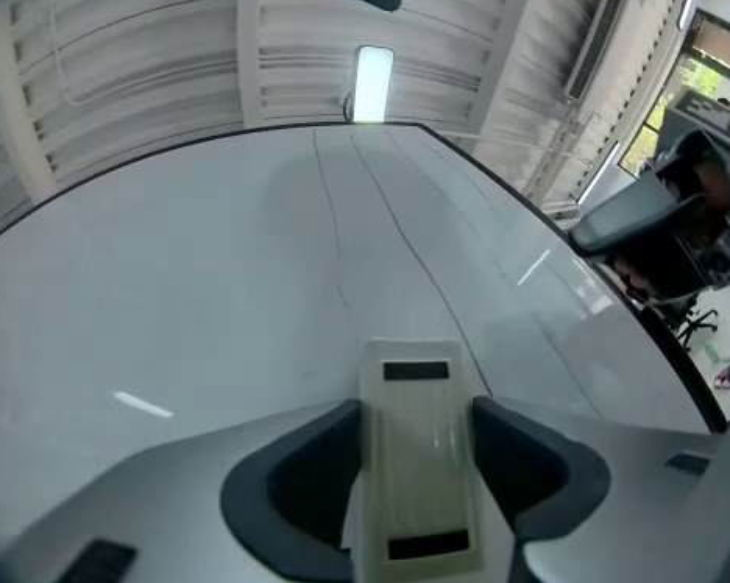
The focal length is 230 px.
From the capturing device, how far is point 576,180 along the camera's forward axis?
3.08 meters

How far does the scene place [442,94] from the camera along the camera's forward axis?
59.05 inches

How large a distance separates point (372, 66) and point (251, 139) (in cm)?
103.5

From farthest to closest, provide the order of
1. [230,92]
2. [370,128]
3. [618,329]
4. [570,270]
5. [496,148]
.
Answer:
[496,148] → [230,92] → [370,128] → [570,270] → [618,329]

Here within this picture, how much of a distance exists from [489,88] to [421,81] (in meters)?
0.61

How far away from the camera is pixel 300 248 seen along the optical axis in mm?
192

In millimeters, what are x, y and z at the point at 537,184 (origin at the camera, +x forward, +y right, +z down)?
(2717, 2539, -1631)

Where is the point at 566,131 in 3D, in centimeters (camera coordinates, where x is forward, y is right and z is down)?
(187.8, 244.7, -204.8)

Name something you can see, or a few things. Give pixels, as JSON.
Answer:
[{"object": "eraser", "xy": [415, 496]}, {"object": "board", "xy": [153, 323]}]

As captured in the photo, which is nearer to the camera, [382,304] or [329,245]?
[382,304]

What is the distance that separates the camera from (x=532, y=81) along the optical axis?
145.8 cm

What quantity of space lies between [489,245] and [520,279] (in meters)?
0.06

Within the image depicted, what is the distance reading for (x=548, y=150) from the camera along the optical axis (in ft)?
7.18

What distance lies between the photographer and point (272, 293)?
0.547ft

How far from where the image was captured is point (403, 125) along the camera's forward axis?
1.652 ft

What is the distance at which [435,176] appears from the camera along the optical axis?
34.1cm

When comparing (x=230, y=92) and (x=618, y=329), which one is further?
(x=230, y=92)

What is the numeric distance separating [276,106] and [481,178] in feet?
5.24
